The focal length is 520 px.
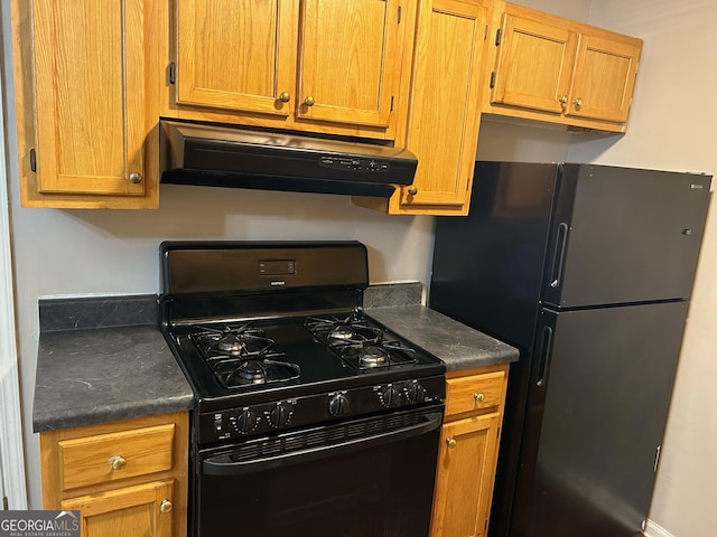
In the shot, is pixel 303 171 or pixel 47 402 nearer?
pixel 47 402

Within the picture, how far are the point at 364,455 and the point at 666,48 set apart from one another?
6.91 feet

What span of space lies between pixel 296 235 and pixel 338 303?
335mm

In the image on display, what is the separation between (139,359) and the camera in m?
1.59

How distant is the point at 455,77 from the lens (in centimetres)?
191

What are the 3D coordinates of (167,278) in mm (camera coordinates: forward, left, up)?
(1789, 661, -33)

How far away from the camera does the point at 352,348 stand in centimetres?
180

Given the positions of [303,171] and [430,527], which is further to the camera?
[430,527]

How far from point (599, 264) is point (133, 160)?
1590 mm

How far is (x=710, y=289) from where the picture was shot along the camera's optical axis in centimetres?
213

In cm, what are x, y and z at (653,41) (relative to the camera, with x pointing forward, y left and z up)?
(228, -130, 100)

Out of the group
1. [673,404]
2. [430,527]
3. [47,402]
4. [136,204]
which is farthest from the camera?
[673,404]

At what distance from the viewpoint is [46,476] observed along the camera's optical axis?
127 cm

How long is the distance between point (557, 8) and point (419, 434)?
208 cm

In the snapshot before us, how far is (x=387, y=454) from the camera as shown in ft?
5.48

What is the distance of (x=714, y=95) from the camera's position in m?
2.07

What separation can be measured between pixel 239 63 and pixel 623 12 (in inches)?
74.3

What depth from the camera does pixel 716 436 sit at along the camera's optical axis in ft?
6.99

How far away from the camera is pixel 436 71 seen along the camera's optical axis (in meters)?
1.87

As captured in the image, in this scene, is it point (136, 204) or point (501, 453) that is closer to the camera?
point (136, 204)

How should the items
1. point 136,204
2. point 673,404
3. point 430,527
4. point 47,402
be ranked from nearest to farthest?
point 47,402
point 136,204
point 430,527
point 673,404

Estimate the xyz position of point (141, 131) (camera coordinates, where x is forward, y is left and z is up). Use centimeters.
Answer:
(149, 63, 40)

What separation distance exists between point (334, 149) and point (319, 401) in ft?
2.50
